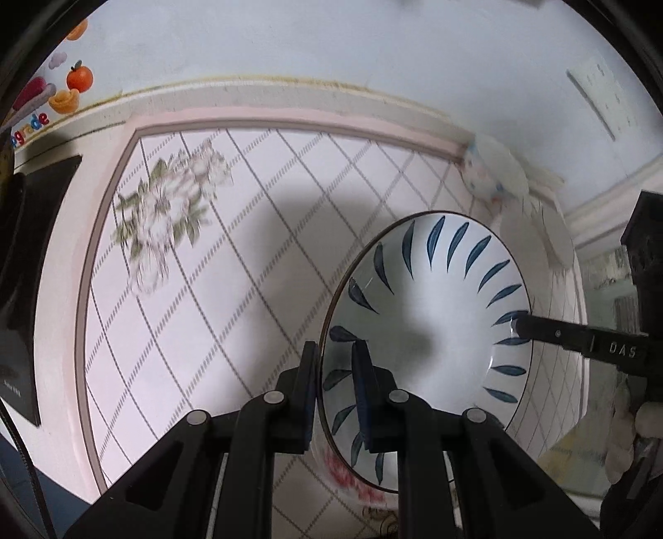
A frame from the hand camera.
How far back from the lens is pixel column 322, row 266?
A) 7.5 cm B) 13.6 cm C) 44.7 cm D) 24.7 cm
D
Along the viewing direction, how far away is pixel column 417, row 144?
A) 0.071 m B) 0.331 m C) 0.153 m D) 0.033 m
B
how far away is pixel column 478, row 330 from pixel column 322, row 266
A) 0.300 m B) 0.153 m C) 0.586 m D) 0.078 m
B
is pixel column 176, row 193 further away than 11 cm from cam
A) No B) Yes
B
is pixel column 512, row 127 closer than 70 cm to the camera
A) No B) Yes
B
